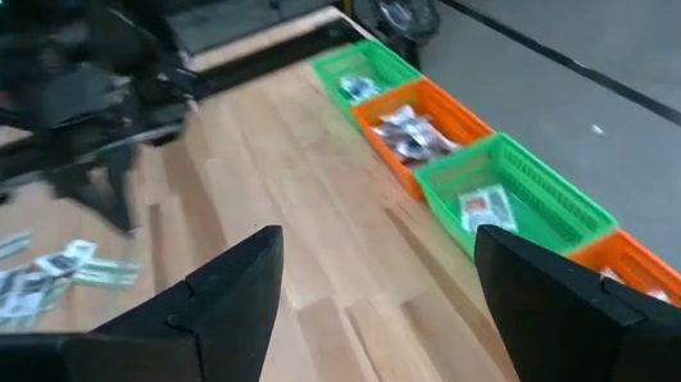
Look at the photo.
Suppose a robot drags the green basket at column 562, row 221 a little to the left. Relative to the image, is that toward the centre or away from the centre?
A. away from the centre
B. toward the centre
B.
If the green basket at column 562, row 221 were slid straight up to the top edge of the photo, would it still be in the right half?
A. yes
B. no
A.
